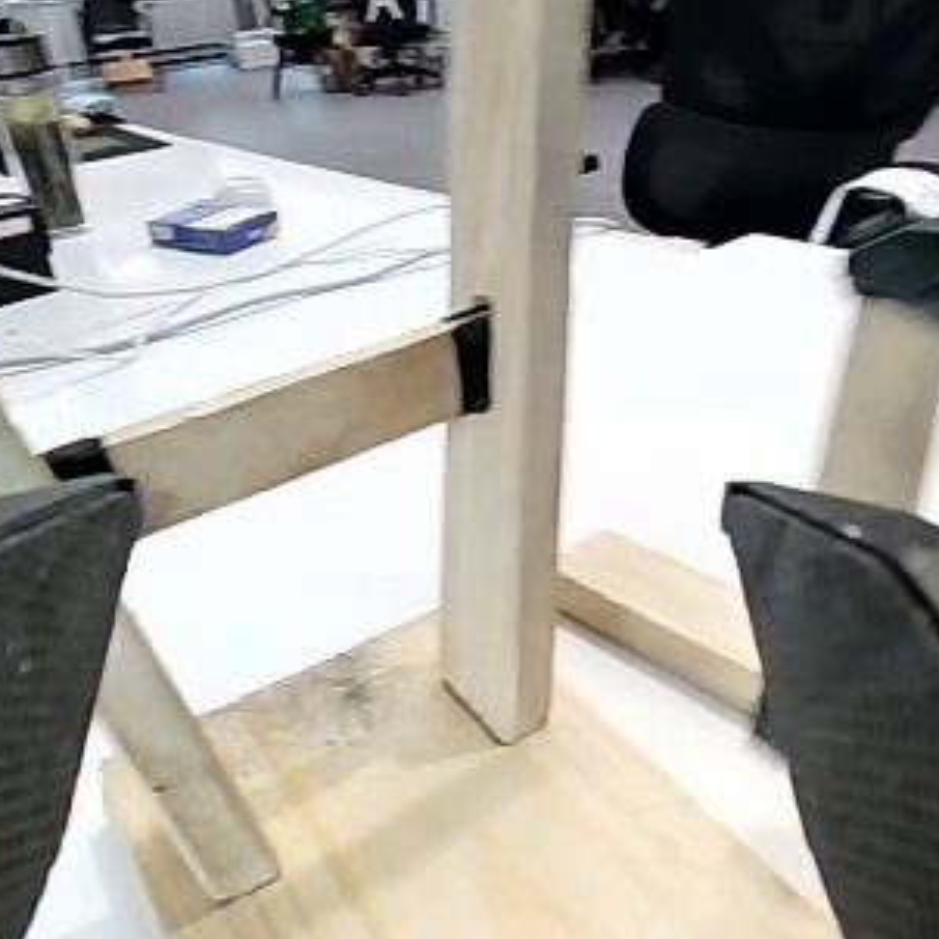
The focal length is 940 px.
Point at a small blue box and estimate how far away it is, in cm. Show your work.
Position in the image: (225, 231)
Edge pixels: (150, 230), (275, 230)
Size in pixels = 275 − 150 = 125 px
Real size ≈ 12.0 cm
Distance from the camera = focal length × real size / size in pixels = 940 × 12.0 / 125 = 90.2 cm
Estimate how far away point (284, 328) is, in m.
0.67
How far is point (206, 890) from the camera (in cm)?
23.8
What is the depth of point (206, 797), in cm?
22.4
